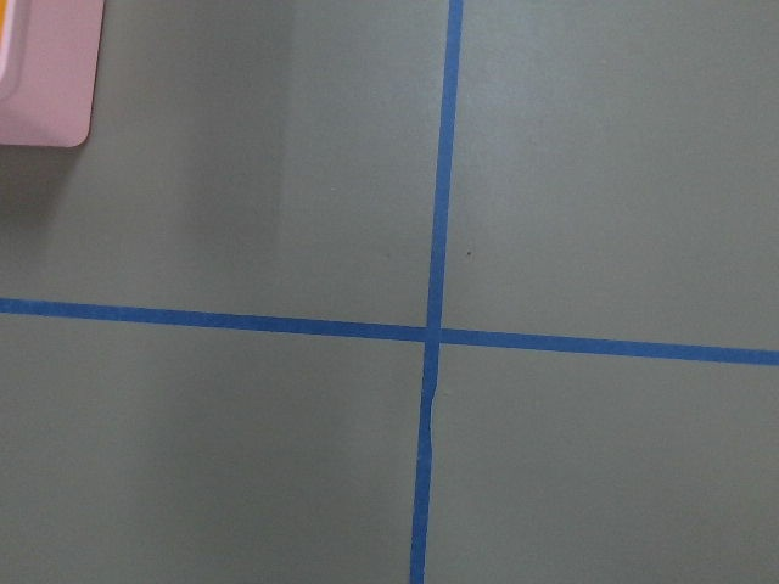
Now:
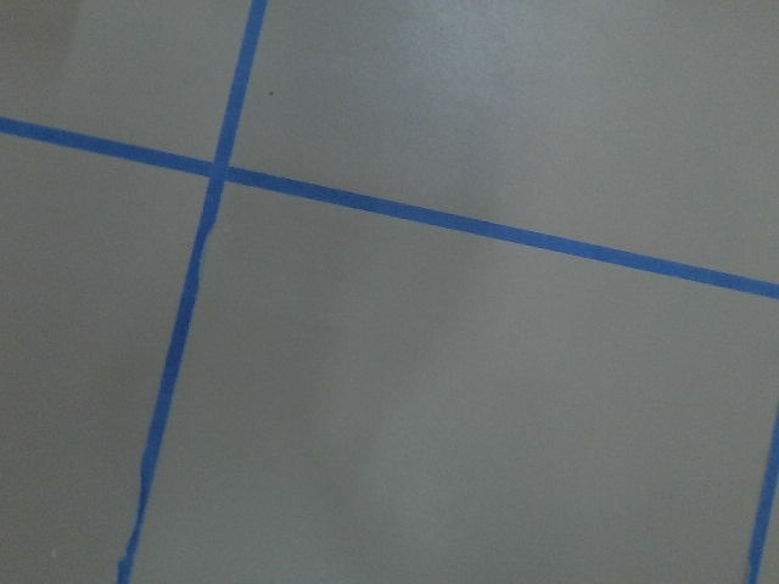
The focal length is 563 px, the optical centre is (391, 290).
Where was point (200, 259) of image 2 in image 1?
[428, 423]
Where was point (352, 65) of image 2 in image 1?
[539, 215]
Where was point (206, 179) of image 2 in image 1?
[422, 344]
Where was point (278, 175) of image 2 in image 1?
[488, 330]
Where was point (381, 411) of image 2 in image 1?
[628, 549]
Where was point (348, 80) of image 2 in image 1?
[538, 230]
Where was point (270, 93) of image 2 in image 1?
[468, 253]
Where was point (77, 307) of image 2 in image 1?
[319, 488]
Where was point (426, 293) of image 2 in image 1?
[650, 423]
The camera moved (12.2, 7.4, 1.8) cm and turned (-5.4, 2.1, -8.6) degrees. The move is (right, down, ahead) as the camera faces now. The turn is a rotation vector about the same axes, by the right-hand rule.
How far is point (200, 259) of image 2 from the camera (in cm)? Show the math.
Match in image 1: (428, 423)
Lens distortion: small
With the camera's turn undone = (428, 423) rotated by (5.4, -2.1, 8.6) degrees = (391, 371)
Shift in x = 391 - 200 = 191 px
Pixels from centre = 391 - 391 = 0 px
Depth = (focal length · move right - pixels from centre · move ahead) / shift = (563 · 12.2 - 0 · 1.8) / 191 = (6868.6 - 0) / 191 = 6868.6 / 191 = 36.0 cm
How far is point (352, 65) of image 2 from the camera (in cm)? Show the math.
Match in image 1: (539, 215)
Lens distortion: small
With the camera's turn undone = (539, 215) rotated by (5.4, -2.1, 8.6) degrees = (533, 183)
Shift in x = 533 - 352 = 181 px
Pixels from centre = 533 - 391 = 142 px
Depth = (focal length · move right - pixels from centre · move ahead) / shift = (563 · 12.2 - 142 · 1.8) / 181 = (6868.6 - 255.6) / 181 = 6613 / 181 = 36.5 cm
